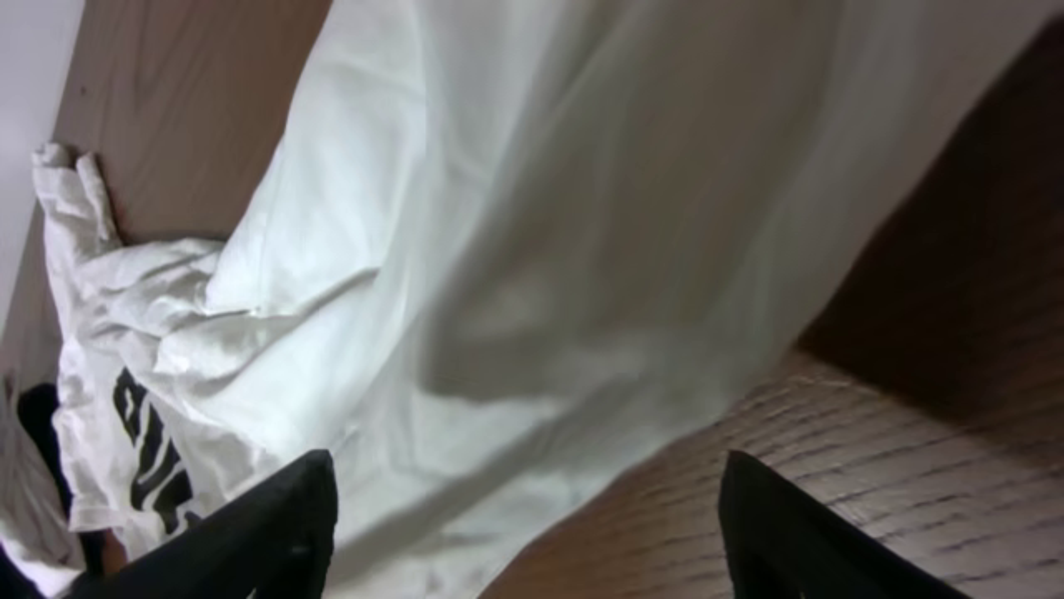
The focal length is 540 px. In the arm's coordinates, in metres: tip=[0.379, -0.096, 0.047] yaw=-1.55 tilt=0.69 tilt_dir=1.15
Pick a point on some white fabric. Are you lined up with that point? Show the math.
White fabric: pixel (582, 188)
Going straight down, the gripper lands at: (661, 404)
Gap right in the picture ~ -0.021 m
Gap up in the picture ~ 0.055 m
Picture right, in the arm's axes = (cos(yaw), sin(yaw)) = (cos(-1.55), sin(-1.55)) = (0.021, -1.000)
Picture up, in the arm's axes = (-sin(yaw), cos(yaw)) = (1.000, 0.021)
Move = gap right * picture right + gap up * picture up = -0.021 * (0.021, -1.000) + 0.055 * (1.000, 0.021) = (0.055, 0.022) m
New position = tip + move = (0.379, -0.096) + (0.055, 0.022) = (0.434, -0.074) m
Length of the move = sqrt(0.055**2 + 0.022**2) = 0.059 m
Lined up (within 0.02 m)? 0.059 >= 0.02, so no
